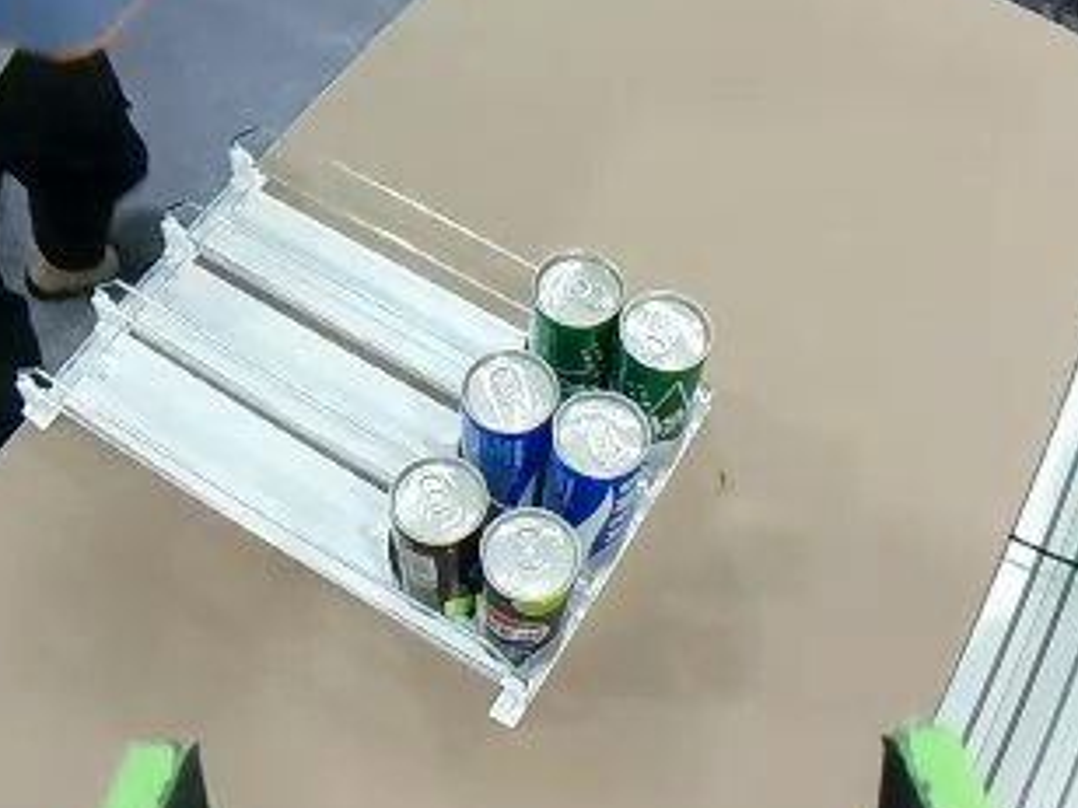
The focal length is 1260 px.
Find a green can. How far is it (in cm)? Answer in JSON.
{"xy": [663, 323], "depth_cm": 68.8}
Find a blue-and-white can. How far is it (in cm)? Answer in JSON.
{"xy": [600, 435], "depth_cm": 65.0}
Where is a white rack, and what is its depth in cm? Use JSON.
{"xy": [281, 365], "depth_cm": 81.4}
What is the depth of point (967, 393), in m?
0.84
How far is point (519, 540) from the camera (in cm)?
63.3
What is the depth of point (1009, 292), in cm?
89.2
